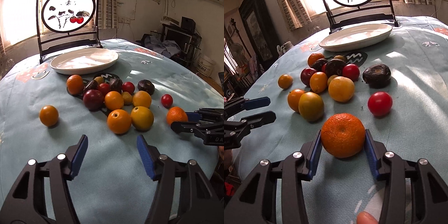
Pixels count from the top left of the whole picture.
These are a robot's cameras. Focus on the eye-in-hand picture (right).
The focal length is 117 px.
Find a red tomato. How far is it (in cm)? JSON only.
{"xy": [380, 103], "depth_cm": 12.8}
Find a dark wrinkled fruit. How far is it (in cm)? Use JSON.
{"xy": [376, 76], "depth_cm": 16.7}
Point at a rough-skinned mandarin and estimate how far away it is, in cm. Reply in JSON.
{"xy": [343, 135], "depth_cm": 9.9}
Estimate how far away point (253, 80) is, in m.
1.61
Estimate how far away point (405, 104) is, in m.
0.13
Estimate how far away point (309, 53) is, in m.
0.41
